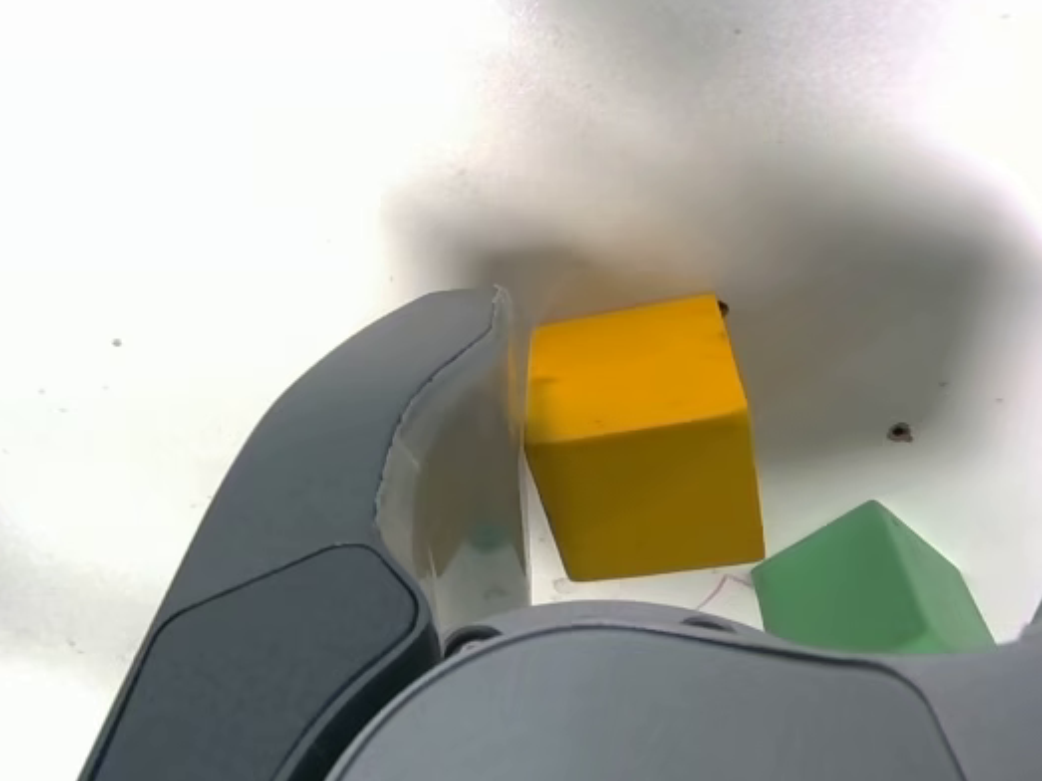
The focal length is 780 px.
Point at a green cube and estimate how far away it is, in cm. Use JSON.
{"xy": [859, 586], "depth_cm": 18.7}
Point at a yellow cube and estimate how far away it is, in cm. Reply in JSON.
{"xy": [638, 427], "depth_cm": 13.5}
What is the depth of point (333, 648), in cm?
6.6
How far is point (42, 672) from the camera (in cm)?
27.0
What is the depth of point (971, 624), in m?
0.188
